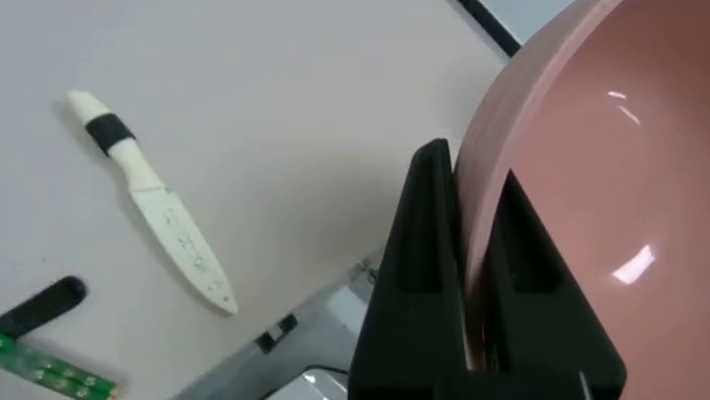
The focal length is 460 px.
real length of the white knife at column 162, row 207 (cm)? around 20.2 centimeters
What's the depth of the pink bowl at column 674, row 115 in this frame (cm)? around 15.7 centimeters
